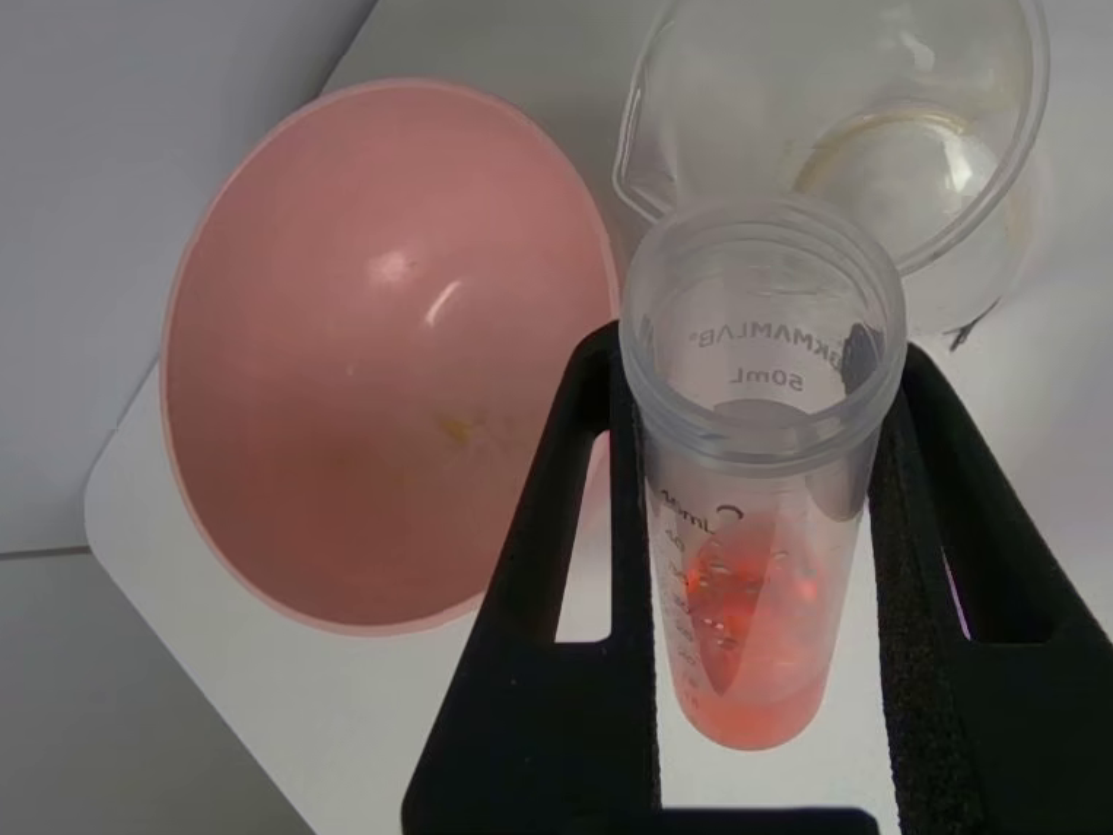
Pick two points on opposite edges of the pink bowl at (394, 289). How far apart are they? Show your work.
True size ≈ 14.9 cm
Edge pixels: (254, 590), (488, 97)
Apparent size = sqrt((488 - 254)^2 + (590 - 97)^2) = 546 px
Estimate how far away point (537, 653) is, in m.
0.078
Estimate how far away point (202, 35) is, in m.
0.309
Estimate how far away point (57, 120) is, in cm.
28.9
